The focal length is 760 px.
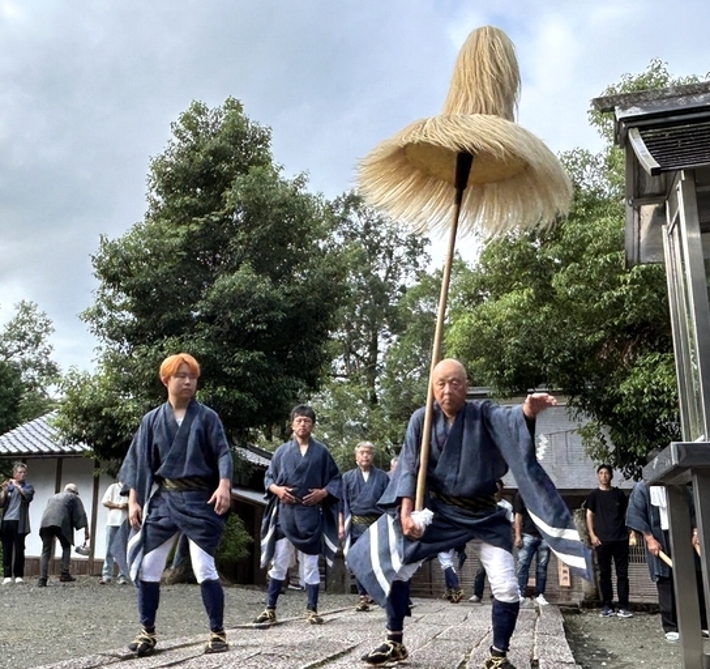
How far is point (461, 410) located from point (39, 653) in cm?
391

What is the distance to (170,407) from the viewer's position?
4946 mm

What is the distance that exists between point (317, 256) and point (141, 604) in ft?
33.0

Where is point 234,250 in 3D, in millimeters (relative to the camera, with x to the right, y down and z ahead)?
(-2195, -1531, 13917)

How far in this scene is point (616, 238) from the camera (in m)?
11.5

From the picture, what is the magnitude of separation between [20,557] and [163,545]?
9.39 metres

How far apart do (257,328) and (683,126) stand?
10.4 m

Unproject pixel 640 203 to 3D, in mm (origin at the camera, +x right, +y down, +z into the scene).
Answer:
(1363, -627, 3644)

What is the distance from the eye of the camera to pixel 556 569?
16660 mm

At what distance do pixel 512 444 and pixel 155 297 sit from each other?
10.6 meters

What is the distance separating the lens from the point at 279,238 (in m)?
14.0

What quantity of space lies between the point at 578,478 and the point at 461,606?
9030mm

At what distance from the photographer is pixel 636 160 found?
335 cm

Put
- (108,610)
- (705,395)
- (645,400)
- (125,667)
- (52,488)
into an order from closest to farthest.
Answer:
(705,395), (125,667), (108,610), (645,400), (52,488)

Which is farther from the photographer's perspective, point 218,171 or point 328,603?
point 218,171

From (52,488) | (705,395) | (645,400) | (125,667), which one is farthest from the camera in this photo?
(52,488)

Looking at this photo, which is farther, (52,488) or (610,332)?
(52,488)

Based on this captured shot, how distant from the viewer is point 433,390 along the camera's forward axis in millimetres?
3999

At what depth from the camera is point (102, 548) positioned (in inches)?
686

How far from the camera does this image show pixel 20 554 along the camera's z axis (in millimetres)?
12673

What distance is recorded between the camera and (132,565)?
470 centimetres

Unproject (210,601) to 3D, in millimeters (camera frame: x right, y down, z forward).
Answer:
(-887, 1642, 4700)

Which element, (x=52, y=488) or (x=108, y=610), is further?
(x=52, y=488)
